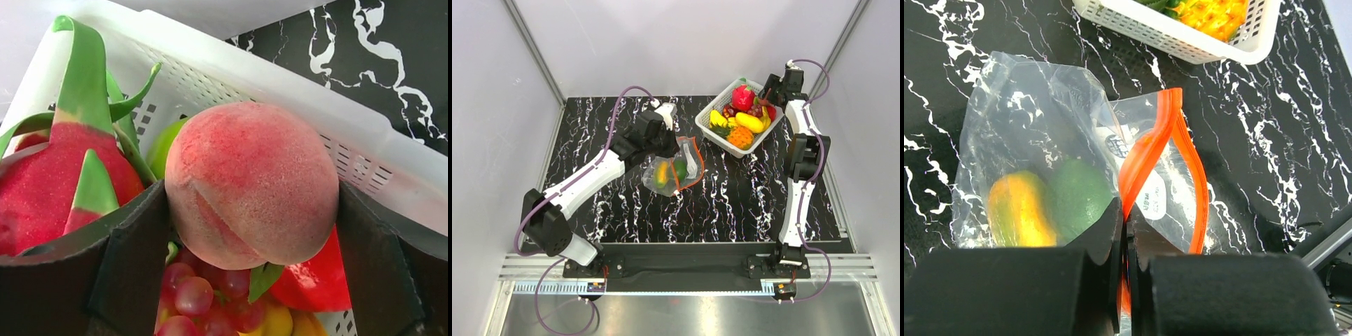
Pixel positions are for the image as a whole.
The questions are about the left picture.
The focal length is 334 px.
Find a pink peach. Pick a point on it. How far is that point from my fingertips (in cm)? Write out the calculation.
Where the fingertips would meet: pixel (254, 188), depth ≈ 14.9 cm
Pink peach: pixel (251, 183), depth ≈ 11.3 cm
Ahead = object depth - fingertip depth = 11.3 - 14.9 = -3.6 cm
Right of the fingertips ≈ -0.1 cm
Down from the fingertips ≈ -0.7 cm
Distance = √(ahead² + right² + down²) = √((-3.6)² + (-0.1)² + (-0.7)²) = 3.7 cm
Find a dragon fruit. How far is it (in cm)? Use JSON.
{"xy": [56, 168], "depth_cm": 14.2}
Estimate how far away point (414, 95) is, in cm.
23.1
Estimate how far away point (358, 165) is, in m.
0.16
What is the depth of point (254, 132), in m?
0.12
